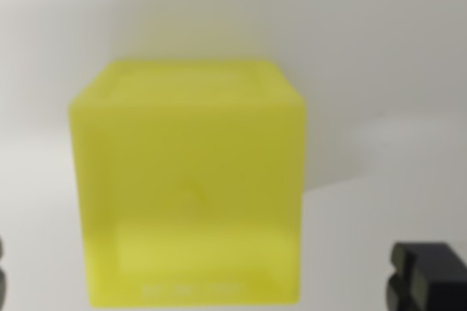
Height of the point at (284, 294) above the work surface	53 mm
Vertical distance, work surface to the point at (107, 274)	53 mm
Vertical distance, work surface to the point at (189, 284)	52 mm
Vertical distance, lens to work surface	158 mm
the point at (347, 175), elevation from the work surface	0 mm
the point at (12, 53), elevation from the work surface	0 mm
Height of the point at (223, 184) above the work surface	51 mm
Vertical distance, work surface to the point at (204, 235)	51 mm
